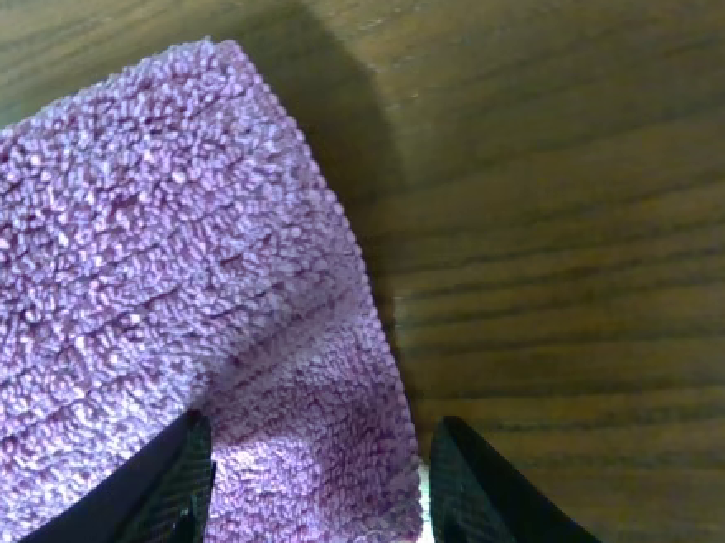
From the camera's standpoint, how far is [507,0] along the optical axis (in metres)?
0.096

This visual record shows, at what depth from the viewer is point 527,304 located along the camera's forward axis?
0.097 metres

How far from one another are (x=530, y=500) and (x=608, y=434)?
35mm

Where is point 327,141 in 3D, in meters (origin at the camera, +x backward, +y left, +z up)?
(-0.109, 0.007, 0.027)

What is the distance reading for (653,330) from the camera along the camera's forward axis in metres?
0.091

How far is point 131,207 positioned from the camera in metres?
0.091

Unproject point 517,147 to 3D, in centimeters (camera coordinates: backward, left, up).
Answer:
(-9.7, -2.7, 2.2)

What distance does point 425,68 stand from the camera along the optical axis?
101 mm

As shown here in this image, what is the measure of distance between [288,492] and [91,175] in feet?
0.224

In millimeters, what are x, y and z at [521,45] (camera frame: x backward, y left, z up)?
(-96, -28, 40)

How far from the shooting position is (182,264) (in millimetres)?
93

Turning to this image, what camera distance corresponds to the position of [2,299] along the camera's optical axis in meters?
0.091

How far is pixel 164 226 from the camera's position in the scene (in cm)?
9.2

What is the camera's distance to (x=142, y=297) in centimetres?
9.3

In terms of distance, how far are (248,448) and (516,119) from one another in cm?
7.7

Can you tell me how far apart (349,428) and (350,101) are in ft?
0.209

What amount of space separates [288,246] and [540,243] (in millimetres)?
44

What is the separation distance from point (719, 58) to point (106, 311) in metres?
0.109
